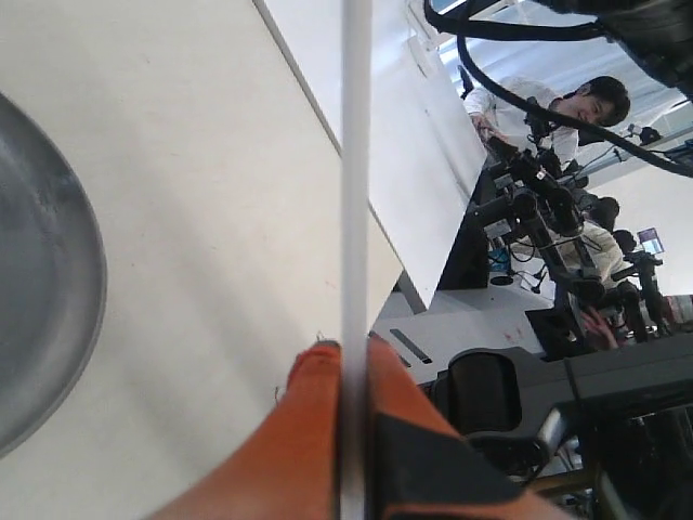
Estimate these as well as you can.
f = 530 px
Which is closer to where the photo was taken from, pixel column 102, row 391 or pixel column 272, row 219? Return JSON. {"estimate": "pixel column 102, row 391"}
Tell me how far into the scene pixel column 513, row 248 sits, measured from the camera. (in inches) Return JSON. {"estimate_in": 57.6}
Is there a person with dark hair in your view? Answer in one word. Yes
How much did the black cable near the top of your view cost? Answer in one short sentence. I can't tell what the cable cost from the photo.
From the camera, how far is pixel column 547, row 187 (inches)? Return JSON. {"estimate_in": 51.9}
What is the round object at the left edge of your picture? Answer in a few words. A dark grey plate or dish
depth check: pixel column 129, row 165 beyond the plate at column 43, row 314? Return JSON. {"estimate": true}
